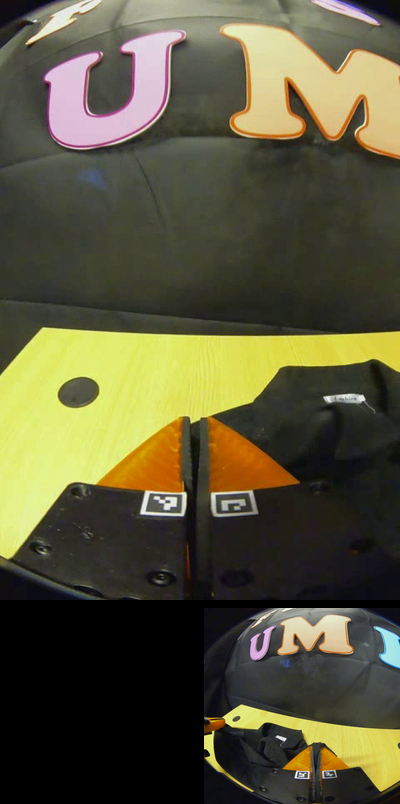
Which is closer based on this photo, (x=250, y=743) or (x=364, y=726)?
(x=250, y=743)

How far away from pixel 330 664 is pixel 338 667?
0.124ft

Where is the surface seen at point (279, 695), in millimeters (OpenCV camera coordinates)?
(-125, -66, 500)

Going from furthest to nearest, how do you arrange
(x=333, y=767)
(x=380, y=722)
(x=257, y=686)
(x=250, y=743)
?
1. (x=257, y=686)
2. (x=380, y=722)
3. (x=250, y=743)
4. (x=333, y=767)

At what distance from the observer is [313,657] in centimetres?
34.4

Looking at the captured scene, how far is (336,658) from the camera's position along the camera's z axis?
311 mm

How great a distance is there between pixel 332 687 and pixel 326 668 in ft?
0.32

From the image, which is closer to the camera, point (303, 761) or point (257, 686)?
point (303, 761)

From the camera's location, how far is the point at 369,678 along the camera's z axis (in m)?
0.28

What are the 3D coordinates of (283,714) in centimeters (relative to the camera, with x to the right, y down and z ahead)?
(-11.4, 5.5, 54.0)

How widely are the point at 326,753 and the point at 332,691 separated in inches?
12.67

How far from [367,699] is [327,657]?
26.8 cm

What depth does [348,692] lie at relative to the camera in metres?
0.34

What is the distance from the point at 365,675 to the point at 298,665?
0.993 ft

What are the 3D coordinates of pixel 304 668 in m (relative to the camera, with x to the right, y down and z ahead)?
(0.008, -0.198, 0.382)

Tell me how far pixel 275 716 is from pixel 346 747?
0.34 metres

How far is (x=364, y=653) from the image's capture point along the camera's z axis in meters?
0.24

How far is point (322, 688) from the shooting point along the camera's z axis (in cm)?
39.0

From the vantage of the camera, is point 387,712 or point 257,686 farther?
point 257,686

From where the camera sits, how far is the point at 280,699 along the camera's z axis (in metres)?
0.51

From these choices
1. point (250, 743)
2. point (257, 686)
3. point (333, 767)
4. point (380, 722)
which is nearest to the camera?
point (333, 767)

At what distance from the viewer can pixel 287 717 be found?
40.4 cm

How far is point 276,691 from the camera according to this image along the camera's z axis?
19.62 inches
